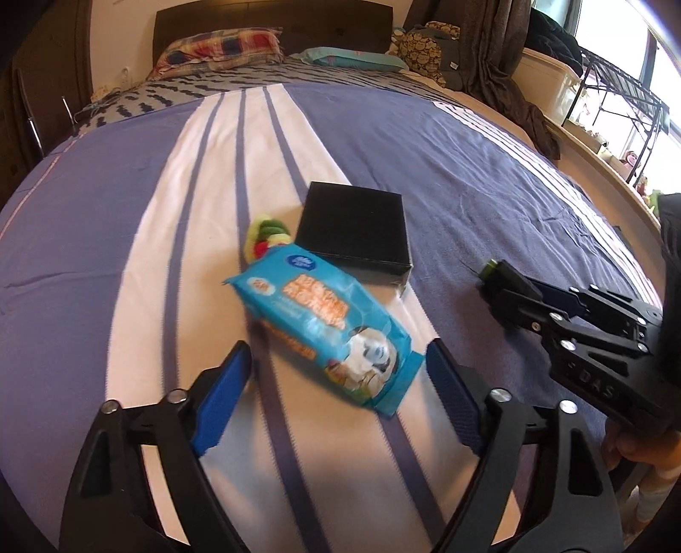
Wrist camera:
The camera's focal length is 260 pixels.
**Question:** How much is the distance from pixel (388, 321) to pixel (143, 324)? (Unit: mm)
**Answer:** approx 143 mm

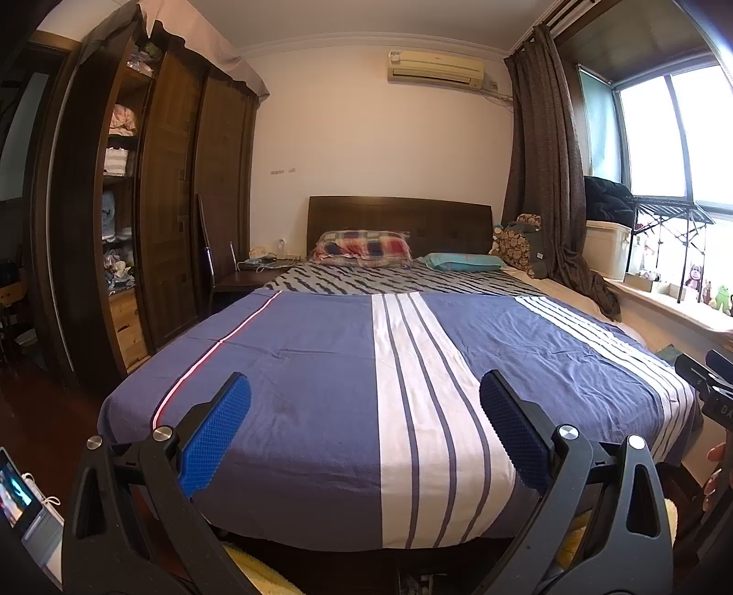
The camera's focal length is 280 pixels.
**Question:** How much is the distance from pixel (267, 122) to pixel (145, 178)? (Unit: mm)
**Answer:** approx 1379 mm

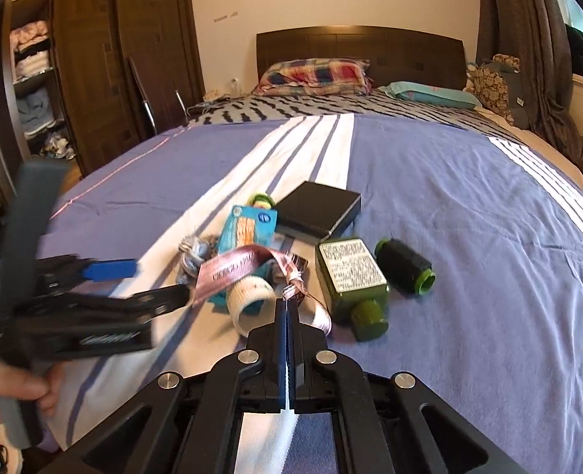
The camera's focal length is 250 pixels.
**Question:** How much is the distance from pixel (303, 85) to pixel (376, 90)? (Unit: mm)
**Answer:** approx 440 mm

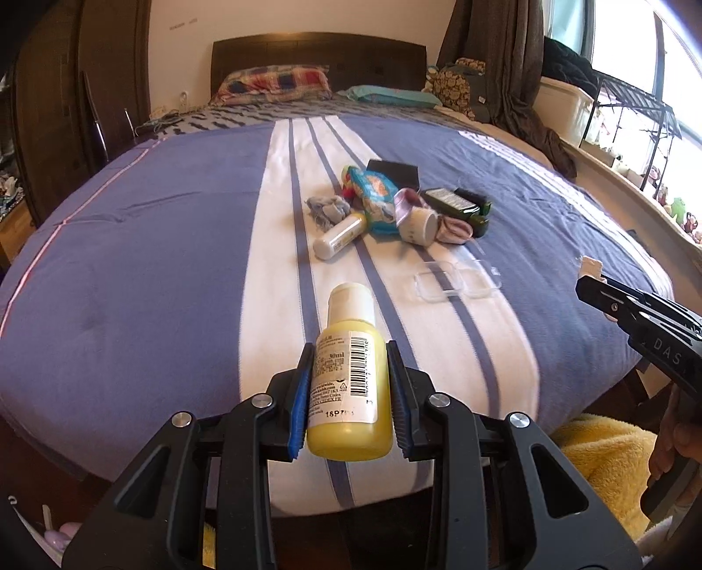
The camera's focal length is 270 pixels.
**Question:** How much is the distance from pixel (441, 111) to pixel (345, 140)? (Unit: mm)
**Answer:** approx 1181 mm

